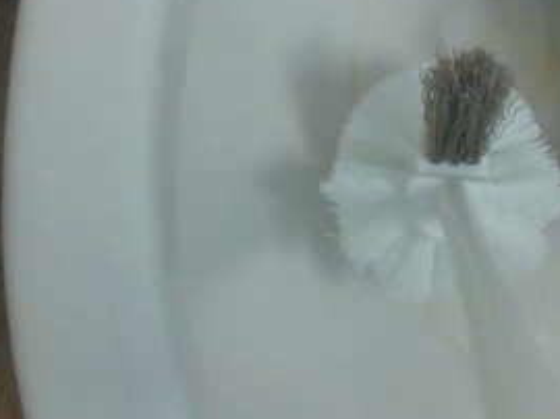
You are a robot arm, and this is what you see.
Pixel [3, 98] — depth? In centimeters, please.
72.9

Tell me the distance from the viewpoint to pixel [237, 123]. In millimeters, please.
393

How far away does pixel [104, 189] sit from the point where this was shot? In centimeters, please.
30.8

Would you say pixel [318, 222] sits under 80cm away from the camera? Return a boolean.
true

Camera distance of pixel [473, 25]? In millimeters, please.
581

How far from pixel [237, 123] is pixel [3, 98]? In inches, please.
14.5

